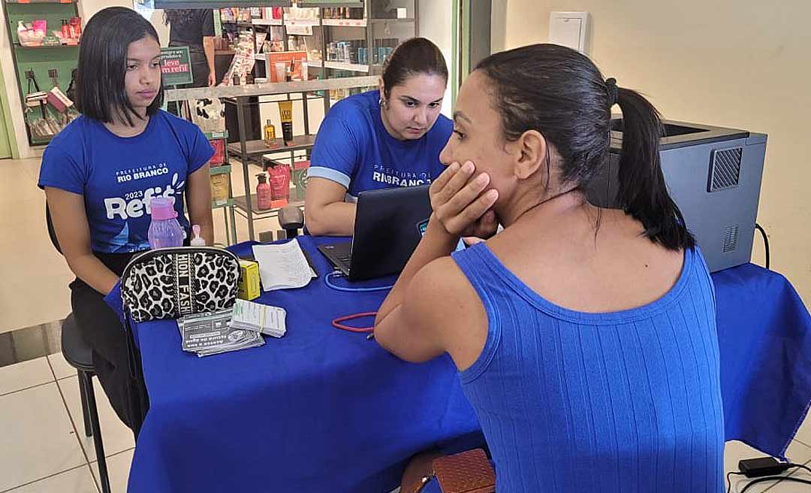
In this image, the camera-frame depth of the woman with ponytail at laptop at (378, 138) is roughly 2.487m.
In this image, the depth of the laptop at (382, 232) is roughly 1.991m.
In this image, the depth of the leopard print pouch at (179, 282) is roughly 1.831m.
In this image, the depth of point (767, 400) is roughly 2.226m.
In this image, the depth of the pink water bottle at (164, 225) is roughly 2.054m.
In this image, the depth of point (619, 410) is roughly 1.484m.
